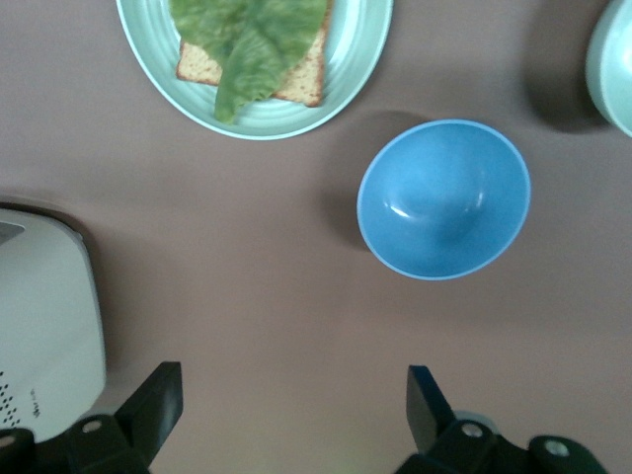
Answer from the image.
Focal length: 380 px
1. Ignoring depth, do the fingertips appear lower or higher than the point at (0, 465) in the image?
In the image, the fingertips appear higher than the point at (0, 465).
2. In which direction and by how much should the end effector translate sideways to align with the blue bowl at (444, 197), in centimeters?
Just about 12.4 cm to the right.
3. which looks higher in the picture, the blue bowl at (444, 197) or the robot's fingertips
The blue bowl at (444, 197) is higher in the picture.
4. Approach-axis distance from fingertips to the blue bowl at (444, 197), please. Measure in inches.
Looks like 7.5 in.
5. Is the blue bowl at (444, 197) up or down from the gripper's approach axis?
Shift up.
